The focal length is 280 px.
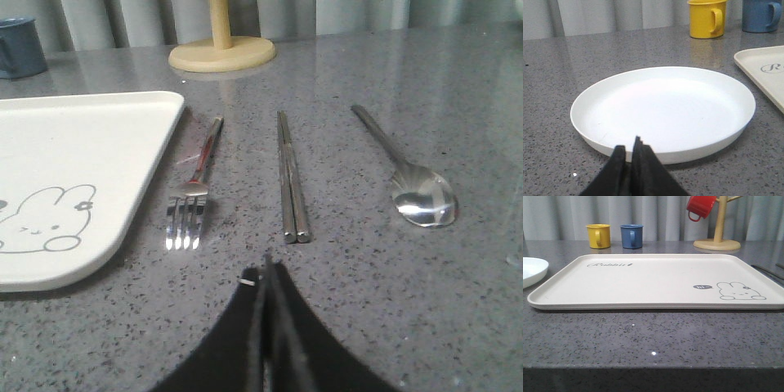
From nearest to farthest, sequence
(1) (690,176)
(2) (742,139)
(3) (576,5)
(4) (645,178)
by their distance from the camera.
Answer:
(4) (645,178)
(1) (690,176)
(2) (742,139)
(3) (576,5)

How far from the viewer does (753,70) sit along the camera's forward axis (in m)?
0.39

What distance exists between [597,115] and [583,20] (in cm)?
43.4

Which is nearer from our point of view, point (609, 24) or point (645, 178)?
point (645, 178)

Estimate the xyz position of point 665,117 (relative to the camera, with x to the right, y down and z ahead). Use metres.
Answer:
(0.012, 0.021, 0.294)

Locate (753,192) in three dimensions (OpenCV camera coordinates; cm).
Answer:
(6.7, 6.4, 19.5)

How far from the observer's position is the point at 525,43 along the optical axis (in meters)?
0.65

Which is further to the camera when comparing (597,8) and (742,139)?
(597,8)

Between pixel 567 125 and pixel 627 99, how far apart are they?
7.9 cm

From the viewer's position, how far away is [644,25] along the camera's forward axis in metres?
0.69

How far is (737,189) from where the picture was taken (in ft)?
0.65

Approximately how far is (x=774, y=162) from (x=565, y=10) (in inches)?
23.17

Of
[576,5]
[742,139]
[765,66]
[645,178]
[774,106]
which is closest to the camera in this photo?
[645,178]

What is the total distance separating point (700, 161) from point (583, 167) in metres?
0.10

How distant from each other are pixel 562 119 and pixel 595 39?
0.36 metres

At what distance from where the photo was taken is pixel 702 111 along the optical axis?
0.985 feet

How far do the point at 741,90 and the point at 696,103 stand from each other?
4.9cm

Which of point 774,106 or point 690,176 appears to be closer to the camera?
point 690,176

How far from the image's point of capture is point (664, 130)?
270 millimetres

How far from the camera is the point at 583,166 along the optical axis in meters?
0.23

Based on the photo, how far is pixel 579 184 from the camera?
0.21 meters

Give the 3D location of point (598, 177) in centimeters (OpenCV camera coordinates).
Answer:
(-1.7, 2.5, 8.6)

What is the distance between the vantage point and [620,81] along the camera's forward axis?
0.36m
